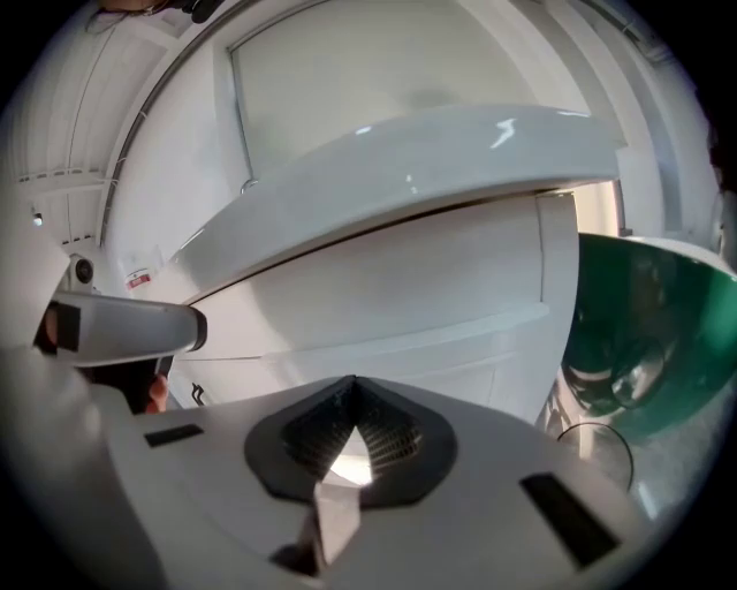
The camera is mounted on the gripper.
Work out how far the drawer at (392,287) is from pixel (426,224). (Unit: m)
Best guess: 0.049 metres.
Using depth, how far is the sink at (437,156) from pixel (314,163), in m?
I'd say 0.057 metres.
how far away is the drawer at (392,287) from the camera in this shot
(Unit: m)
0.123 metres from the camera.
Could you work out the distance between pixel (508,244) and pixel (508,265), in m?
Roughly 0.015 metres.
Which of the two, pixel (395,190) or pixel (517,258), is further from the camera?
Pixel (517,258) is more distant.
